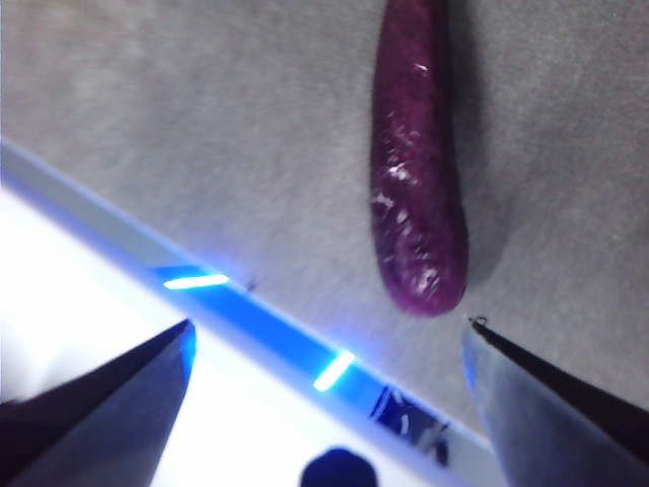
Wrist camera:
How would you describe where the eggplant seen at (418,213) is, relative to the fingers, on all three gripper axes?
3.3 cm to the right, 1.7 cm up and 7.0 cm forward to get there.
